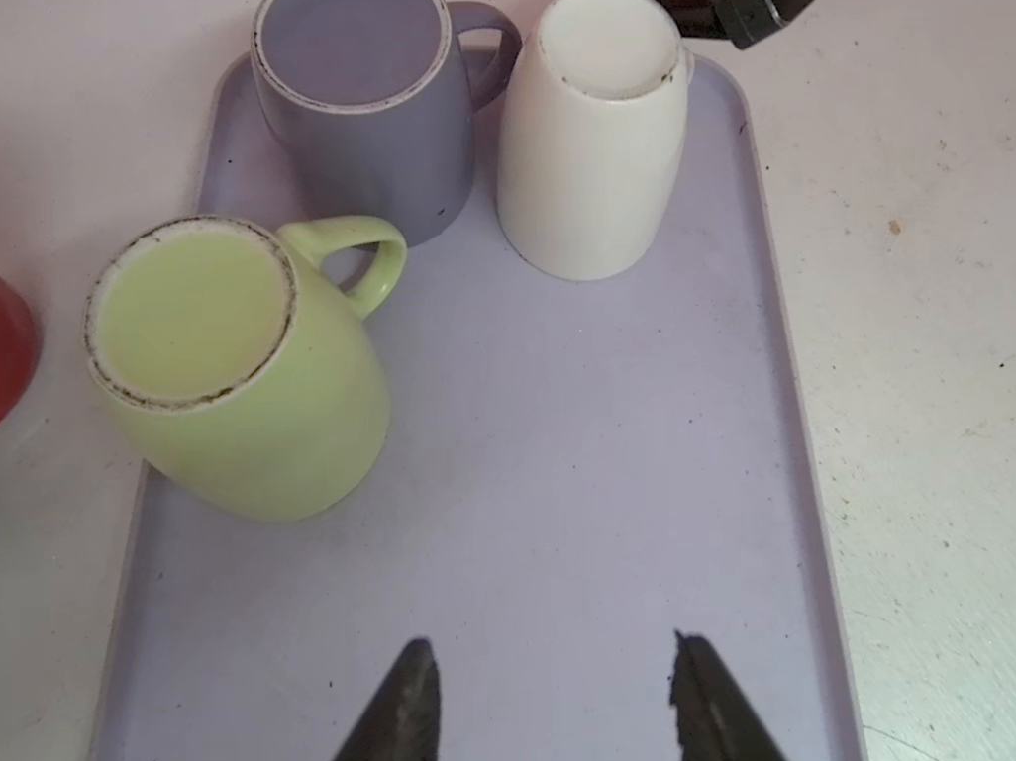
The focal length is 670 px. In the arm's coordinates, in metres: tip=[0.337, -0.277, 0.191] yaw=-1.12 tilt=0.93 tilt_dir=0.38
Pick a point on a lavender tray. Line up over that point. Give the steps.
Lavender tray: at (524, 543)
Where the gripper would land: (507, 670)
Error right in the picture ≈ 0.005 m
Error up in the picture ≈ 0.043 m
Picture right, in the arm's axes = (cos(yaw), sin(yaw)) = (cos(-1.12), sin(-1.12)) = (0.436, -0.900)
Picture up, in the arm's axes = (-sin(yaw), cos(yaw)) = (0.900, 0.436)
Move = error right × picture right + error up × picture up = 0.005 × (0.436, -0.900) + 0.043 × (0.900, 0.436) = (0.041, 0.014) m
New position = tip + move = (0.337, -0.277) + (0.041, 0.014) = (0.378, -0.263) m
Length of the move = √(0.041² + 0.014²) = 0.043 m
Lined up before the move (within 0.02 m)? 0.043 ≥ 0.02, so no
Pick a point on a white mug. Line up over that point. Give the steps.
White mug: at (590, 173)
Where the gripper would land: (507, 670)
Error right in the picture ≈ 0.026 m
Error up in the picture ≈ 0.164 m
Picture right, in the arm's axes = (cos(yaw), sin(yaw)) = (cos(-1.12), sin(-1.12)) = (0.436, -0.900)
Picture up, in the arm's axes = (-sin(yaw), cos(yaw)) = (0.900, 0.436)
Move = error right × picture right + error up × picture up = 0.026 × (0.436, -0.900) + 0.164 × (0.900, 0.436) = (0.159, 0.048) m
New position = tip + move = (0.337, -0.277) + (0.159, 0.048) = (0.496, -0.229) m
Length of the move = √(0.159² + 0.048²) = 0.166 m
Lined up before the move (within 0.02 m)? 0.166 ≥ 0.02, so no
